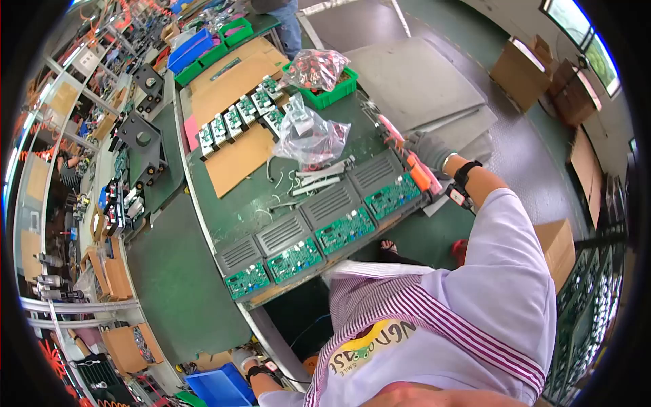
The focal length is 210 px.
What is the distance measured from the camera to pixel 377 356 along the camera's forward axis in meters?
0.197

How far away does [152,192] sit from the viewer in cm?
70.1

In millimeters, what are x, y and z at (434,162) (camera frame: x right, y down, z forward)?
(255, -86, 424)

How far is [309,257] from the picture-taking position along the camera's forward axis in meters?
0.503

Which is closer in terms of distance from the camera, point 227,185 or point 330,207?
point 330,207

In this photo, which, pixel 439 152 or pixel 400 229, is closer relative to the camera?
pixel 439 152

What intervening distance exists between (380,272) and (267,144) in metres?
0.520

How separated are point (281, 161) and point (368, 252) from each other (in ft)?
2.763

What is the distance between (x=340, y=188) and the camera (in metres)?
0.564

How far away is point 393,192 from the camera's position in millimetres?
517

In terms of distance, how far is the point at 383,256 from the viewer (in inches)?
47.50

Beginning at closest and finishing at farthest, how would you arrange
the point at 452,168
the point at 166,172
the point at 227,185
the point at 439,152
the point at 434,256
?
the point at 452,168
the point at 439,152
the point at 227,185
the point at 166,172
the point at 434,256

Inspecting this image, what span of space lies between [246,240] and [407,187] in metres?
0.468

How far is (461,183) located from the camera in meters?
0.354

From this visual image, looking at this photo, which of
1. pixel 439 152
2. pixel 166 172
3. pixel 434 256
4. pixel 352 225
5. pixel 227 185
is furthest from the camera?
pixel 434 256

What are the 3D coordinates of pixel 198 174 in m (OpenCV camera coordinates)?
(-0.468, -0.100, 0.676)

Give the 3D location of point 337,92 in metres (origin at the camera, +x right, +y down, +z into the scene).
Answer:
(0.045, -0.356, 0.618)

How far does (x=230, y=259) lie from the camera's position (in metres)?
0.559

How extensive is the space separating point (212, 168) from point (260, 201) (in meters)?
0.237

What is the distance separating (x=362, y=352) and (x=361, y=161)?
19.51 inches

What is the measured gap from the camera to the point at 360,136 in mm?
618

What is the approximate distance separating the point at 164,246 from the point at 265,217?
0.464 metres

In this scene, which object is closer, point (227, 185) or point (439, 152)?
point (439, 152)
